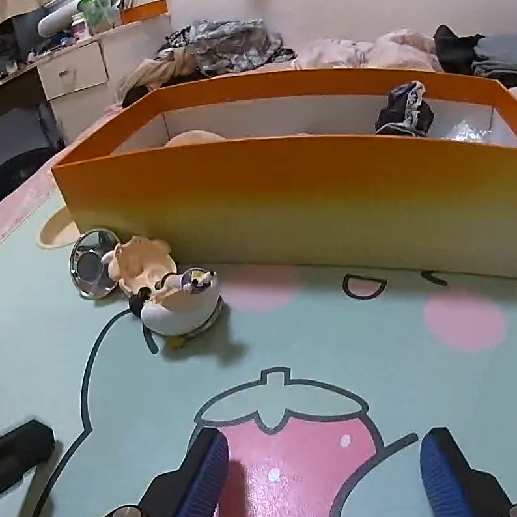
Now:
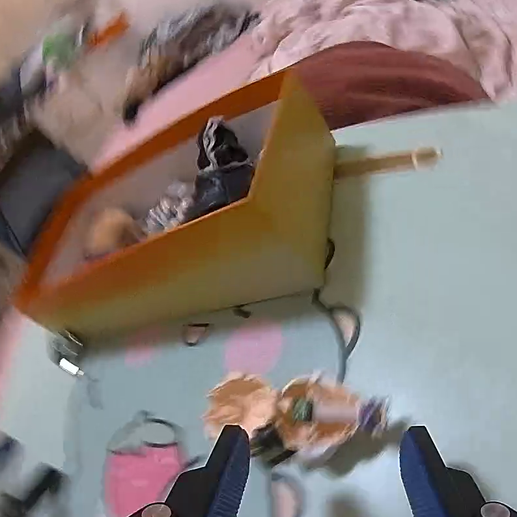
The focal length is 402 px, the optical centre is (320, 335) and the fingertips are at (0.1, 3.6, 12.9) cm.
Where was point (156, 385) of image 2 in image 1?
[302, 338]
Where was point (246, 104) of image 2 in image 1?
[440, 90]
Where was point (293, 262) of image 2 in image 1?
out of view
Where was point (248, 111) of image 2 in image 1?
[438, 98]
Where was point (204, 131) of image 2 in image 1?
[399, 89]
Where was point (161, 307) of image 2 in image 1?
[313, 242]
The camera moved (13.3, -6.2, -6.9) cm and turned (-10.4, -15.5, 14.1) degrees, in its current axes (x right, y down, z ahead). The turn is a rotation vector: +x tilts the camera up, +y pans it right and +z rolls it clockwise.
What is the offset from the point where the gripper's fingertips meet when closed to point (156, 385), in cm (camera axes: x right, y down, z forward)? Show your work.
Match in image 1: (302, 338)
Lens distortion: large, but it has little effect on this depth
With the camera's turn undone = (302, 338) rotated by (10.4, 15.5, -14.1) degrees = (404, 254)
Shift in x = 404 - 156 = 248 px
Pixels from centre = 404 - 320 = 84 px
Depth = (focal length · move right - pixels from centre · move ahead) / shift = (402 · 13.3 - 84 · (-6.9)) / 248 = (5346.6 - (-579.6)) / 248 = 5926.2 / 248 = 23.9 cm
Right of the camera ≈ -10.5 cm
Down from the camera ≈ 3.2 cm
Offset = (right, down, depth) - fingertips = (-10.5, 3.2, 23.9) - (0.1, 3.6, 12.9) = (-10.6, -0.4, 11.0) cm
Would the fingertips close on that exact spot? no
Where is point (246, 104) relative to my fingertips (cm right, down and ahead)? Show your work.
Match in image 1: (440, 90)
Lens distortion: too large to triangulate
Estimated depth ≈ 22.8 cm
Right of the camera ≈ -4.9 cm
Down from the camera ≈ -15.1 cm
Offset = (right, down, depth) - fingertips = (-4.9, -15.1, 22.8) - (0.1, 3.6, 12.9) = (-5.0, -18.7, 9.9) cm
Would the fingertips close on that exact spot? no
